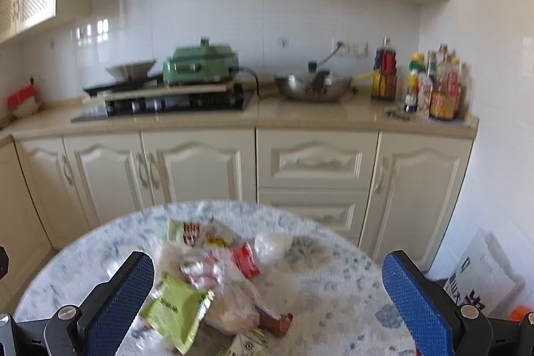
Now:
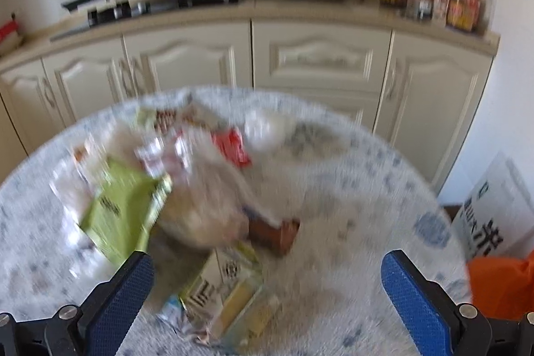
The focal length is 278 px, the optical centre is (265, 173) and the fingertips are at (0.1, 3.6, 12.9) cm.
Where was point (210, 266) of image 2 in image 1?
[235, 344]
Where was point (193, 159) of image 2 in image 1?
[224, 279]
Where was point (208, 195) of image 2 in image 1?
[235, 301]
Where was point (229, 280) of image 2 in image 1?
[247, 352]
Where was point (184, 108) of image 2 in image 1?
[206, 225]
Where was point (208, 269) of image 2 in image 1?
[234, 345]
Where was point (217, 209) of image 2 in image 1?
[240, 310]
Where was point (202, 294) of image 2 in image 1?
out of view
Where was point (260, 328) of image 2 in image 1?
out of view
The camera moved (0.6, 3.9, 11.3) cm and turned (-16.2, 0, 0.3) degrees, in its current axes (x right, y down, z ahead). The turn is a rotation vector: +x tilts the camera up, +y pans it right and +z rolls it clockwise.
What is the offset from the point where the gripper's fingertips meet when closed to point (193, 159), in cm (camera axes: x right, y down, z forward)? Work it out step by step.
Match in image 1: (224, 279)
Lens distortion: too large to triangulate
Depth ≈ 17.7 cm
Right of the camera = (x − centre x) × depth / focal length = (193 − 265) × 17.7 / 278 = -4.6 cm
Down from the camera = (y − centre y) × depth / focal length = (159 − 173) × 17.7 / 278 = -0.9 cm
Offset = (right, down, depth) − fingertips = (-4.6, -0.9, 17.7) − (0.1, 3.6, 12.9) = (-4.7, -4.5, 4.8) cm
Would the fingertips close on that exact spot? no
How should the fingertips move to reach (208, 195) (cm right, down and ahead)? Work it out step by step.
Match in image 1: (235, 301)
Lens distortion: too large to triangulate
Depth ≈ 17.6 cm
Right of the camera = (x − centre x) × depth / focal length = (208 − 265) × 17.6 / 278 = -3.6 cm
Down from the camera = (y − centre y) × depth / focal length = (195 − 173) × 17.6 / 278 = 1.4 cm
Offset = (right, down, depth) − fingertips = (-3.6, 1.4, 17.6) − (0.1, 3.6, 12.9) = (-3.7, -2.2, 4.7) cm
Would the fingertips close on that exact spot? no
